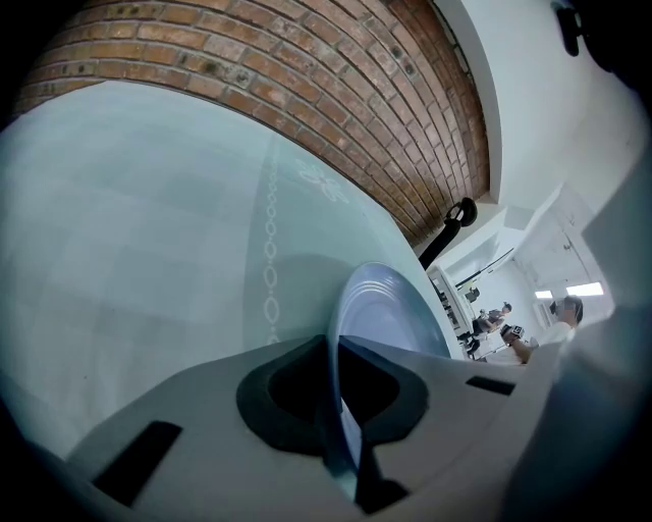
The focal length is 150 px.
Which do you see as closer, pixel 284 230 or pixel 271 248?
pixel 271 248

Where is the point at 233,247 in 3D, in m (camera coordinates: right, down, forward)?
(-0.076, -0.011, 0.114)

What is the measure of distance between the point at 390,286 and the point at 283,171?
0.255 m

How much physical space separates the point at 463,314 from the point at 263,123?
1.630 metres

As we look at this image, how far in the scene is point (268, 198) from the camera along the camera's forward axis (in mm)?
176

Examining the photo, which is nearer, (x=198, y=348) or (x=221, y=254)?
(x=198, y=348)

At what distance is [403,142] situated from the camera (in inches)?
18.92

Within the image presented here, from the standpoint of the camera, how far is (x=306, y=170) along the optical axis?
312mm

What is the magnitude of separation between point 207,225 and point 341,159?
553mm

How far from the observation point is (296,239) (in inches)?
6.69

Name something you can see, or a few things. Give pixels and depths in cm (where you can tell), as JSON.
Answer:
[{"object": "brick wall", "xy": [307, 83]}, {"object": "plate", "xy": [386, 319], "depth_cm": 17.2}]

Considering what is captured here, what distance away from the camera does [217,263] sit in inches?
3.86

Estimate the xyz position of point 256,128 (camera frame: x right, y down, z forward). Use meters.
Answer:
(-0.173, -0.322, 0.286)

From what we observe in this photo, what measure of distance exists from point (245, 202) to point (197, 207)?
2.00 inches

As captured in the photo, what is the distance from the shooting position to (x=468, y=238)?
34.75 inches

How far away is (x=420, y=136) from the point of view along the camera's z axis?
1.511 ft

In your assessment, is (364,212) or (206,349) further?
(364,212)

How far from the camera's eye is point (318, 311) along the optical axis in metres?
0.135
